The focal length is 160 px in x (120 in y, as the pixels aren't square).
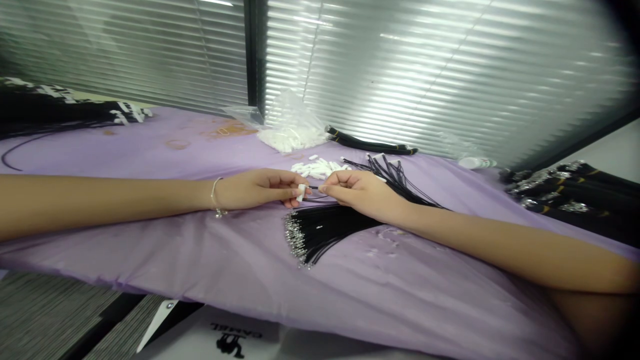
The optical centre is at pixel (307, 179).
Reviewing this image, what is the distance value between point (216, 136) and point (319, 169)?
308mm

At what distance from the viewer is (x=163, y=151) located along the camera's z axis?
0.30 meters

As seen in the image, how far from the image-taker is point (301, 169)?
324mm

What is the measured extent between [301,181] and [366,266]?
0.478 ft

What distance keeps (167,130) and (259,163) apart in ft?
1.01

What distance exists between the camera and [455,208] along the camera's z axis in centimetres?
29.2

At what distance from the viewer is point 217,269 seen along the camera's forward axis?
139mm

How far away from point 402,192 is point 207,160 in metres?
0.38

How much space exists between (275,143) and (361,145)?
28.0 centimetres

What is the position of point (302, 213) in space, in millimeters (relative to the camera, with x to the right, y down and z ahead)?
(-7, 62, 216)

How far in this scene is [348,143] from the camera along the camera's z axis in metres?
0.52

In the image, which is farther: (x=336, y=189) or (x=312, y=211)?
(x=312, y=211)

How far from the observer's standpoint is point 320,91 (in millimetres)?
527

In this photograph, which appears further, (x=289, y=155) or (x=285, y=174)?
(x=289, y=155)

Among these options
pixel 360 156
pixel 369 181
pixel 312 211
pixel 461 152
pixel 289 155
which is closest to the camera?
pixel 369 181

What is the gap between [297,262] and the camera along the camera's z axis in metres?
0.16

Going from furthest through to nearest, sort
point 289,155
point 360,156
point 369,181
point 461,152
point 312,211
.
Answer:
point 461,152 → point 360,156 → point 289,155 → point 312,211 → point 369,181

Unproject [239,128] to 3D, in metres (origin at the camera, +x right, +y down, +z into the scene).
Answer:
(-0.222, -0.222, 0.515)

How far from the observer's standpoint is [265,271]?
0.14 meters

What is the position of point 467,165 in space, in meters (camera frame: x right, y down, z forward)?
(0.515, -0.062, 0.504)

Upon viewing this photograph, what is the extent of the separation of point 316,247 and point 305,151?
12.84 inches

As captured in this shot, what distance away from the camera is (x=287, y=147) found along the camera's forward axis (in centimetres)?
41.0

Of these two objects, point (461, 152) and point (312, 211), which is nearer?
point (312, 211)
